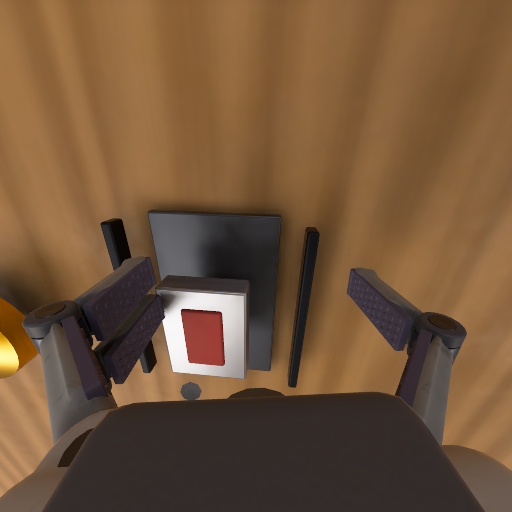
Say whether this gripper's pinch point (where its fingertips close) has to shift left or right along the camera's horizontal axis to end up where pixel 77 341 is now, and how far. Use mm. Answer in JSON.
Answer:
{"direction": "left", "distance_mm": 52}

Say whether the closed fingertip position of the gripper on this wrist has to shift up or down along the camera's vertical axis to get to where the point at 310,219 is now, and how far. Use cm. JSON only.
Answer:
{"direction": "up", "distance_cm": 4.5}

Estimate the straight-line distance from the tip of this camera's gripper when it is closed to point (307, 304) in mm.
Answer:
48

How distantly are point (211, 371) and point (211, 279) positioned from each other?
7.5 cm

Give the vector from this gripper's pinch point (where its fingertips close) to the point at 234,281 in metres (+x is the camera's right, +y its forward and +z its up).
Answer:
(-0.013, 0.010, 0.001)

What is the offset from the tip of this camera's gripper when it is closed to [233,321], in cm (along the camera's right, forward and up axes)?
(-1.4, 0.6, -2.5)

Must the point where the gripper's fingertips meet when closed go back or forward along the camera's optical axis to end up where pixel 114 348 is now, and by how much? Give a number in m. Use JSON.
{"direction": "back", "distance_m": 0.039}

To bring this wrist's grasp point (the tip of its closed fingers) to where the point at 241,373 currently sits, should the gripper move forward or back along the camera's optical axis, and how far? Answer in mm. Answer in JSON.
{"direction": "forward", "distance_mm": 26}

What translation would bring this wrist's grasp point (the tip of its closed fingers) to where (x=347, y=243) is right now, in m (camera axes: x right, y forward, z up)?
(0.071, 0.027, 0.028)

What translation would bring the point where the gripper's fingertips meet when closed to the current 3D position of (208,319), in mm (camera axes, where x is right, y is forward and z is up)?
(-30, 5, -24)

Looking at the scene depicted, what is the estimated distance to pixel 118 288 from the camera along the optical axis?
9.4 cm

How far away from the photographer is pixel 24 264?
19.4cm

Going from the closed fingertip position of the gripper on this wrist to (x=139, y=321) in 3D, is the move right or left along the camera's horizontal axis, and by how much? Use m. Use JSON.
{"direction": "left", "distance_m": 0.060}

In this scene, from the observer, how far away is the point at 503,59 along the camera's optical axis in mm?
111

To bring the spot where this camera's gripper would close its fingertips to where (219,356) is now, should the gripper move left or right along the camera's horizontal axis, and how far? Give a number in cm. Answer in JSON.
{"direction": "left", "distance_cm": 2.5}

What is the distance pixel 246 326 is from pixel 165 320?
56 millimetres

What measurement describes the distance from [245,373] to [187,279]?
0.278 ft

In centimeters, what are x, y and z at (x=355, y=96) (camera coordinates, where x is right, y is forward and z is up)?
(5.9, 12.2, 9.4)

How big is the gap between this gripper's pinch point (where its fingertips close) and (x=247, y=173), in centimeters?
7.7

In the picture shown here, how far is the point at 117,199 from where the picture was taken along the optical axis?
0.161m
